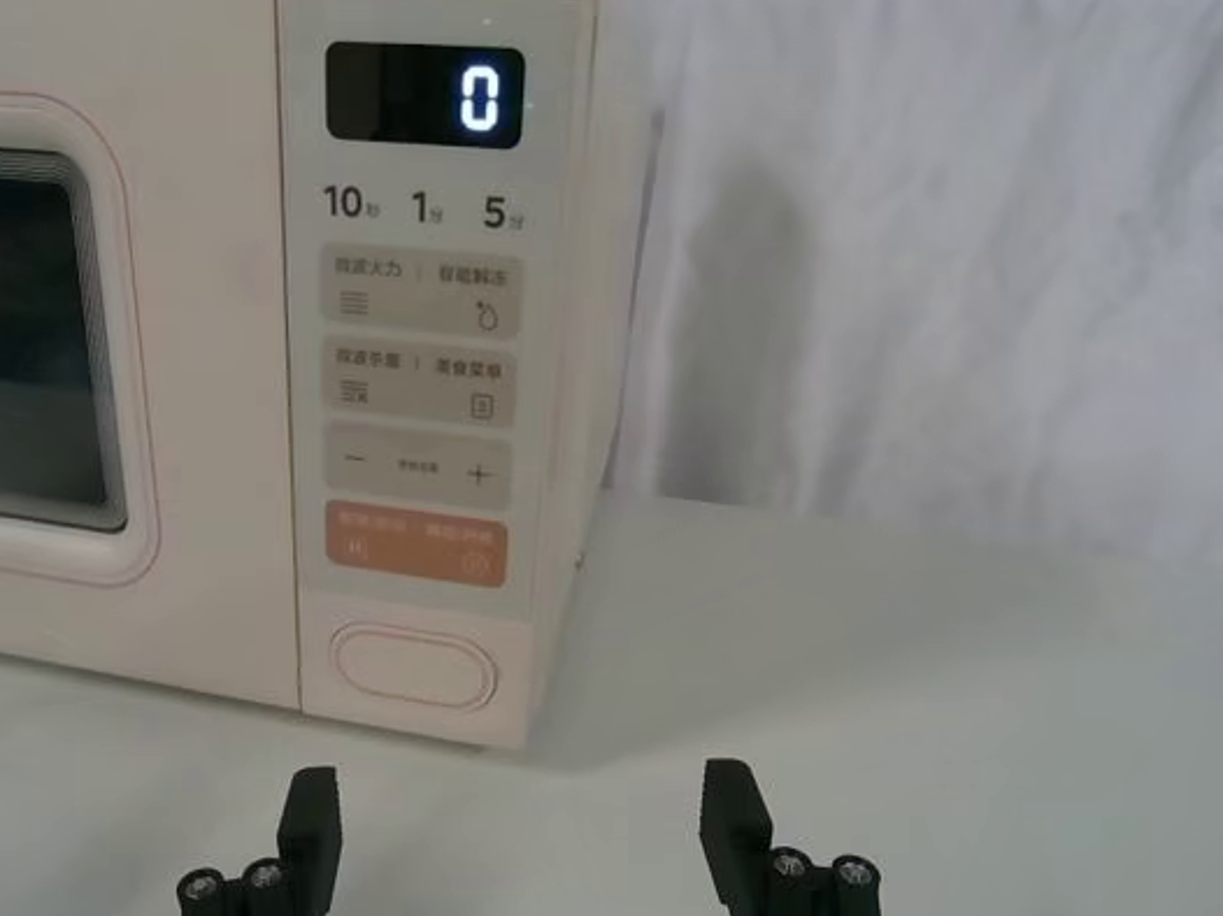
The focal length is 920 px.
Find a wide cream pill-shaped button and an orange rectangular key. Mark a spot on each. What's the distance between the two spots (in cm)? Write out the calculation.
Wide cream pill-shaped button: pixel (415, 663), depth ≈ 30.7 cm
Orange rectangular key: pixel (415, 542), depth ≈ 28.7 cm
Gap in the image plane ≈ 4.2 cm
Depth gap = 30.7 − 28.7 = 2.0 cm
Distance = √(gap in the image plane² + depth gap²) = √(4.2² + 2.0²) = 4.7 cm
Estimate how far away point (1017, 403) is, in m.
0.56
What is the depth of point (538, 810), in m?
0.31
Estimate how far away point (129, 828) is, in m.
0.29
